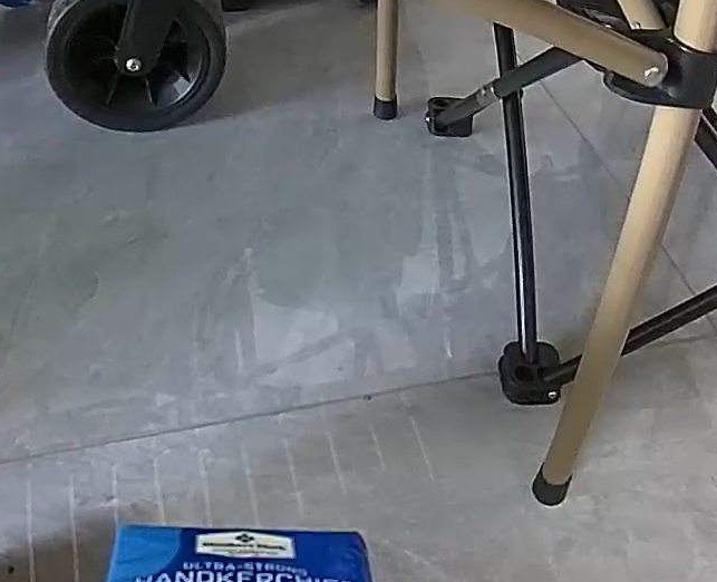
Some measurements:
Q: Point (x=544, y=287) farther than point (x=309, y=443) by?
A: 114 mm.
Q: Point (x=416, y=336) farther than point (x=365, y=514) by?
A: 104 mm.
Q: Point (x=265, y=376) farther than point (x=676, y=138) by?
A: 252 mm.
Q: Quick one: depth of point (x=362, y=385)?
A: 570 mm.
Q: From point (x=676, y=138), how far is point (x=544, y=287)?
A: 337 mm.
